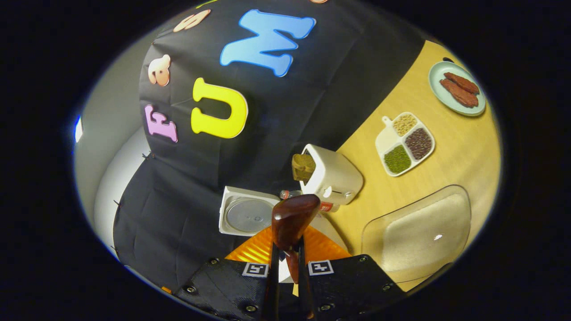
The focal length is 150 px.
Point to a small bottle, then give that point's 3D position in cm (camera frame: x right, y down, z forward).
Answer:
[327, 207], at (13.5, 16.4, 44.0)

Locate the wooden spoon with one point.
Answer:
(292,220)

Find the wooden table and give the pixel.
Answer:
(450, 151)

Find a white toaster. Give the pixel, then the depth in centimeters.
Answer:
[332, 178], 35.2 centimeters

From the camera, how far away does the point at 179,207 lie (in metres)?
0.945

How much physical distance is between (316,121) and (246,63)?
15.43 inches

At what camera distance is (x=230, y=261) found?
6.4 cm

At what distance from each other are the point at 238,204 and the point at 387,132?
0.540m

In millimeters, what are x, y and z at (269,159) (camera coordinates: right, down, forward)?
(-84, -19, 713)

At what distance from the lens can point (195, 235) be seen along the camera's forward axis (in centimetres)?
110.3

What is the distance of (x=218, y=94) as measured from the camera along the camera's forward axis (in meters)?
0.484

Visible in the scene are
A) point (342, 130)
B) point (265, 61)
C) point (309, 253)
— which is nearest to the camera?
point (309, 253)

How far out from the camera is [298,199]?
0.085 meters

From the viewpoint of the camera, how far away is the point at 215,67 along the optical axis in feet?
1.299

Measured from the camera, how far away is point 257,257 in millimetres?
78

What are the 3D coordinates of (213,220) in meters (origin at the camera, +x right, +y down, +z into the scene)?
(-0.615, 0.542, 1.009)

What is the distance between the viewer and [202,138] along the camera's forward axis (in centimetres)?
65.4

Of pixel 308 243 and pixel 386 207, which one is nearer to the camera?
pixel 308 243

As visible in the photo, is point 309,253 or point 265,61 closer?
point 309,253

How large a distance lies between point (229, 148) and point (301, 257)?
693 millimetres

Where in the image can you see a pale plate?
[456,88]

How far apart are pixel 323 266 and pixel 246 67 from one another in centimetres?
61.3
